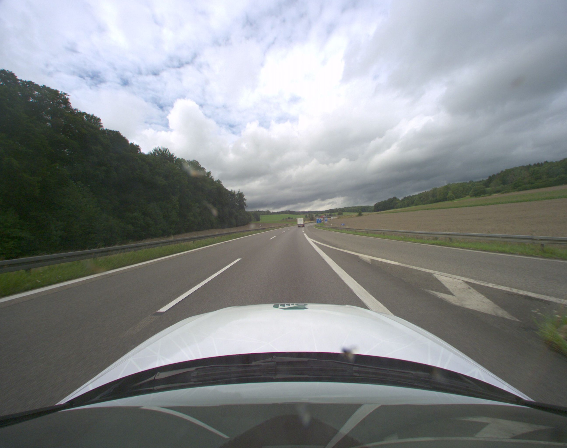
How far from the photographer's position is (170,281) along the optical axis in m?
5.81

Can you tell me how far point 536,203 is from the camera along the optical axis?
184 ft

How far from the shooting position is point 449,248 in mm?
11462

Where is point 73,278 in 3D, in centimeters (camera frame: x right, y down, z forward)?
(-639, 164, 634)

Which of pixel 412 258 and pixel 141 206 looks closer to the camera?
pixel 412 258

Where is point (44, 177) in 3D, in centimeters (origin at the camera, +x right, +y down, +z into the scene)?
(-4086, -749, 3571)

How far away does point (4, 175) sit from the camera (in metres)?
32.2

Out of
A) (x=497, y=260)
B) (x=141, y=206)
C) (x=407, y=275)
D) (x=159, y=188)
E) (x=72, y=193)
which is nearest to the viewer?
(x=407, y=275)

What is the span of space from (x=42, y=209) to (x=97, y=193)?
45.9ft

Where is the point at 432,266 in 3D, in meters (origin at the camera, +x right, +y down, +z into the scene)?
(4.80, 1.42, 7.02)

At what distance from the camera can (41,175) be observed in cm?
3540

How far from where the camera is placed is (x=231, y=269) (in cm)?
723

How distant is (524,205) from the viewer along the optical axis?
54698 mm

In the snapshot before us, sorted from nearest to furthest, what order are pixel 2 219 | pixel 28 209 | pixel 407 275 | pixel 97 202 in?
pixel 407 275 → pixel 2 219 → pixel 28 209 → pixel 97 202

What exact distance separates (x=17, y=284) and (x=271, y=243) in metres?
12.6

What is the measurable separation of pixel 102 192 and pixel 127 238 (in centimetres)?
1303

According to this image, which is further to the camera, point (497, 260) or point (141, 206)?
point (141, 206)

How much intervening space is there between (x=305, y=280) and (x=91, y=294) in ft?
16.2

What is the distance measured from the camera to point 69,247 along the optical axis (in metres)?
41.9

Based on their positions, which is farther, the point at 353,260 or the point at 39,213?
the point at 39,213

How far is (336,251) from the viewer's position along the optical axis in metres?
11.6

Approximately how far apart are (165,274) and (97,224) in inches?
1972

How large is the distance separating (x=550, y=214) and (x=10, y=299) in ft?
171
